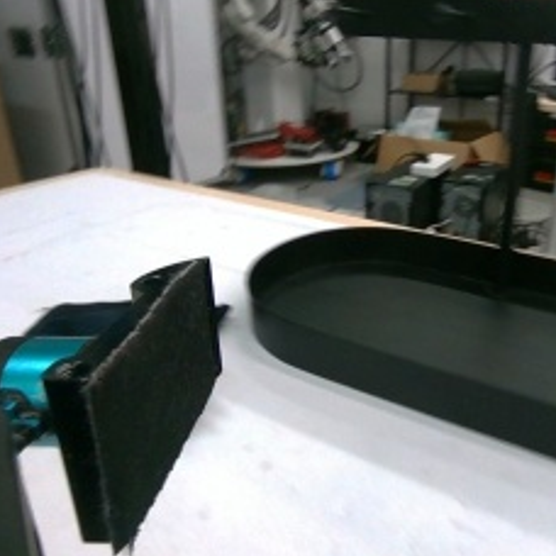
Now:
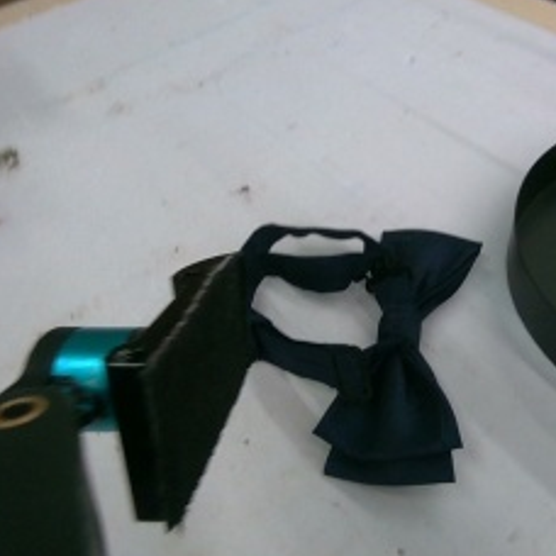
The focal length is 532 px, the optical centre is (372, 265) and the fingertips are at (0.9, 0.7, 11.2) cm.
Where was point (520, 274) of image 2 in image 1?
[263, 317]
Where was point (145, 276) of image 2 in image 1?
out of view
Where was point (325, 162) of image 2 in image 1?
[115, 288]
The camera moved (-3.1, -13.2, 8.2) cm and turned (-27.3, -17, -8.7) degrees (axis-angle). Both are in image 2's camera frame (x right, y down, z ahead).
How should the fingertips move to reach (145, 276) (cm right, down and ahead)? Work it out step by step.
Same point in image 1: out of view, so can't triangulate
Estimated depth ≈ 25.4 cm
Right of the camera = (x − centre x) × depth ÷ focal length = (145 − 372) × 25.4 ÷ 532 = -10.8 cm
Down from the camera = (y − centre y) × depth ÷ focal length = (276 − 265) × 25.4 ÷ 532 = 0.5 cm
Offset = (right, down, depth) − fingertips = (-10.8, 0.5, 25.4) − (0.9, 0.7, 11.2) = (-11.7, -0.2, 14.2) cm
Between the fingers? no
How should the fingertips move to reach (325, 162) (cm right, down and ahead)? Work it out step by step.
Same point in image 1: (115, 288)
Lens distortion: small
Without the rotation = (115, 288) rotated by (27.3, 17, 8.7) degrees = (294, -1)
Disparity in y = -1 − 162 = -163 px
Pixels from centre = -1 − 265 = -266 px
Depth = (focal length × move down − pixels from centre × move ahead) ÷ disparity = (532 × (-13.2) − (-266) × 8.2) ÷ (-163) = (-7022.4 − (-2181.2)) ÷ (-163) = -4841.2 ÷ (-163) = 29.7 cm
Right of the camera = (x − centre x) × depth ÷ focal length = (325 − 372) × 29.7 ÷ 532 = -2.6 cm
Down from the camera = (y − centre y) × depth ÷ focal length = (162 − 265) × 29.7 ÷ 532 = -5.8 cm
Offset = (right, down, depth) − fingertips = (-2.6, -5.8, 29.7) − (0.9, 0.7, 11.2) = (-3.5, -6.5, 18.5) cm
Between the fingers? no
